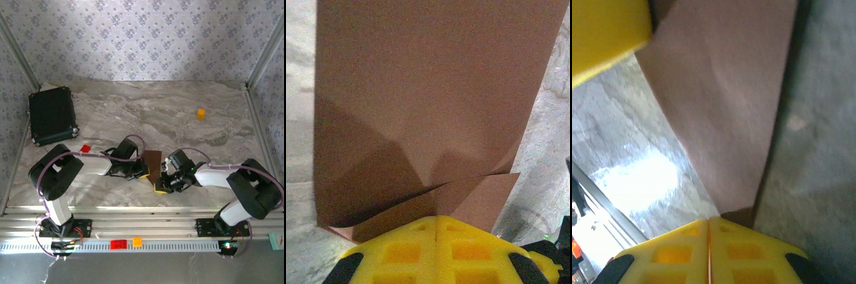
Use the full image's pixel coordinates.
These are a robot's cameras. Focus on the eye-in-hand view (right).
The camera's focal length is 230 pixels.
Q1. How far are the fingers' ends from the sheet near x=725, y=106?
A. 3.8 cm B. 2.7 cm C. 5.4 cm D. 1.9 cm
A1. C. 5.4 cm

